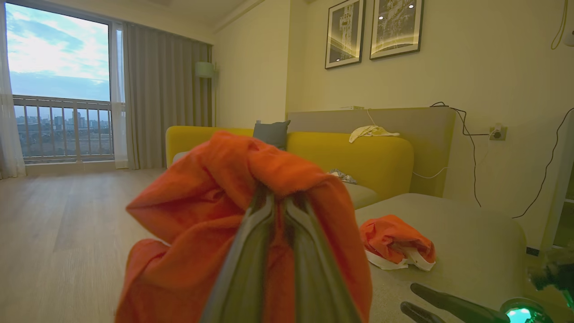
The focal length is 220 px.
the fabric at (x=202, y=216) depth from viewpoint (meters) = 0.10
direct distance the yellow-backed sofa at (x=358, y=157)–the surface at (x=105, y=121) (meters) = 3.49
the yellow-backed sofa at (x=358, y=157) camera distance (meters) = 1.51
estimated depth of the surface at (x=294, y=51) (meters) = 2.46
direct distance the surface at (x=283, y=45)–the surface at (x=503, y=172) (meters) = 2.26
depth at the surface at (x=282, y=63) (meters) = 2.48
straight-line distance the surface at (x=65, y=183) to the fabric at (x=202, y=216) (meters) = 3.23
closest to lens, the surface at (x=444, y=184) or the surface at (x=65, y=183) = surface at (x=444, y=184)
